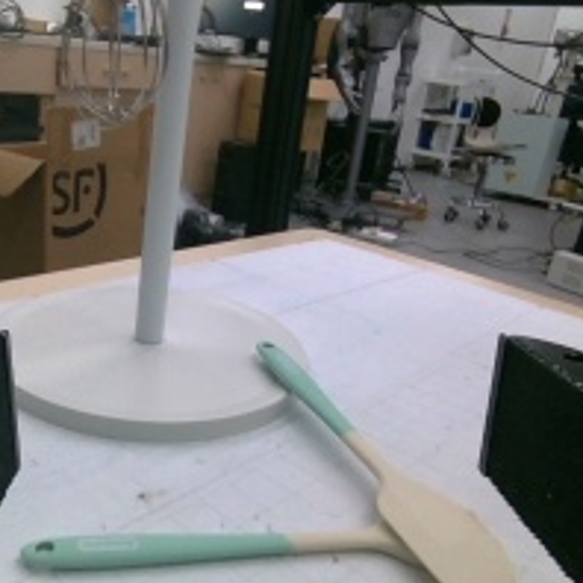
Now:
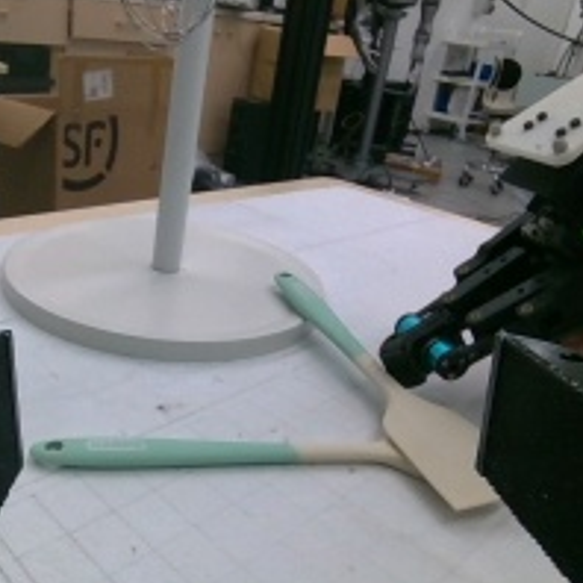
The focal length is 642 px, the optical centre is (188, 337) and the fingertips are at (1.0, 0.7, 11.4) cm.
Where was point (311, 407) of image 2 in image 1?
[295, 490]
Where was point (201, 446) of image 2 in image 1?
[191, 540]
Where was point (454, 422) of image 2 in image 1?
[450, 501]
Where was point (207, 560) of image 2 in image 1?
out of view
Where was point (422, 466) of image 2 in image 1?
[420, 552]
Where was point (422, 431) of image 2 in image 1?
[417, 512]
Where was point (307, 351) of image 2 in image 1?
[291, 426]
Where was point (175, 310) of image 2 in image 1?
[157, 386]
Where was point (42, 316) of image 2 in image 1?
[23, 397]
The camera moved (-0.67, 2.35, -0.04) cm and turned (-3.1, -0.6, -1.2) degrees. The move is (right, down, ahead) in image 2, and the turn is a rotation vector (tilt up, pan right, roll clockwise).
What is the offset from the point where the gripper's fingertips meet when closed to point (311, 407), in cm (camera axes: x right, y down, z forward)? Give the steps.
In image 1: (295, 490)
Lens distortion: small
With the camera's turn undone = (295, 490) rotated by (3.1, 0.6, 1.2) degrees = (298, 456)
Parallax in y = 456 - 407 = 49 px
Pixels from centre = 456 - 337 = 119 px
Depth = (focal length * move down - pixels from centre * move ahead) / parallax = (642 * 2.35 - 119 * (-0.04)) / 49 = (1508.7 - (-4.76)) / 49 = 1513.46 / 49 = 30.9 cm
Right of the camera = (x - centre x) * depth / focal length = (311 - 188) * 30.9 / 642 = 5.9 cm
Down from the camera = (y - centre y) * depth / focal length = (407 - 337) * 30.9 / 642 = 3.4 cm
Offset = (right, down, depth) - fingertips = (5.9, 3.4, 30.9) - (1.0, 0.7, 11.4) = (4.9, 2.7, 19.5) cm
Between the fingers? no
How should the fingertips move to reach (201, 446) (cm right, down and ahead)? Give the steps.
In image 1: (191, 540)
Lens distortion: small
With the camera's turn undone = (191, 540) rotated by (3.1, 0.6, 1.2) degrees = (194, 503)
Parallax in y = 503 - 446 = 57 px
Pixels from centre = 503 - 337 = 166 px
Depth = (focal length * move down - pixels from centre * move ahead) / parallax = (642 * 2.35 - 166 * (-0.04)) / 57 = (1508.7 - (-6.64)) / 57 = 1515.34 / 57 = 26.6 cm
Right of the camera = (x - centre x) * depth / focal length = (201 - 188) * 26.6 / 642 = 0.5 cm
Down from the camera = (y - centre y) * depth / focal length = (446 - 337) * 26.6 / 642 = 4.5 cm
Offset = (right, down, depth) - fingertips = (0.5, 4.5, 26.6) - (1.0, 0.7, 11.4) = (-0.5, 3.8, 15.2) cm
Between the fingers? no
